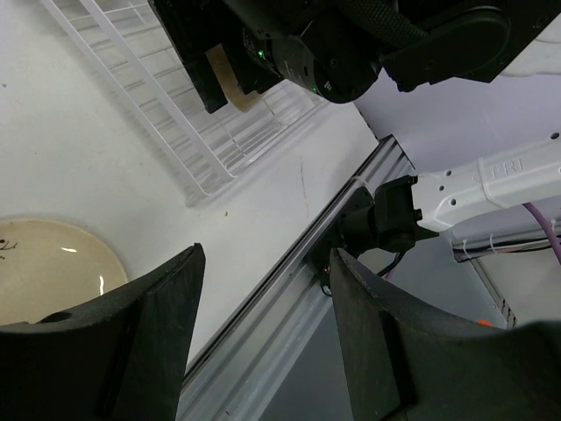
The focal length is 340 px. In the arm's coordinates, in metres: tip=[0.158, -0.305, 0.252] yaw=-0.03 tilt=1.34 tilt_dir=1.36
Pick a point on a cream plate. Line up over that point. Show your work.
Cream plate: at (57, 267)
Going straight down, the gripper lands at: (118, 306)
Offset right in the image ≈ -0.058 m
Offset up in the image ≈ 0.028 m
Image right, in the arm's axes = (cos(yaw), sin(yaw)) = (cos(-0.03), sin(-0.03)) = (1.000, -0.030)
Image up, in the arm's axes = (-sin(yaw), cos(yaw)) = (0.030, 1.000)
Move = offset right × image right + offset up × image up = -0.058 × (1.000, -0.030) + 0.028 × (0.030, 1.000) = (-0.057, 0.030) m
New position = tip + move = (0.158, -0.305) + (-0.057, 0.030) = (0.101, -0.275) m
Length of the move = √((-0.057)² + 0.030²) = 0.064 m
Already lined up (within 0.02 m)? 0.064 ≥ 0.02, so no
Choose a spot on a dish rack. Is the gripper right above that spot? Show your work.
Dish rack: at (135, 34)
Going straight down, the gripper lands at: (118, 306)
Offset right in the image ≈ -0.045 m (measured parallel to the ground, though from here the point appears right of the landing spot)
Offset up in the image ≈ 0.317 m
Image right, in the arm's axes = (cos(yaw), sin(yaw)) = (cos(-0.03), sin(-0.03)) = (1.000, -0.030)
Image up, in the arm's axes = (-sin(yaw), cos(yaw)) = (0.030, 1.000)
Move = offset right × image right + offset up × image up = -0.045 × (1.000, -0.030) + 0.317 × (0.030, 1.000) = (-0.035, 0.318) m
New position = tip + move = (0.158, -0.305) + (-0.035, 0.318) = (0.123, 0.013) m
Length of the move = √((-0.035)² + 0.318²) = 0.320 m
Lined up (within 0.02 m)? 0.320 ≥ 0.02, so no
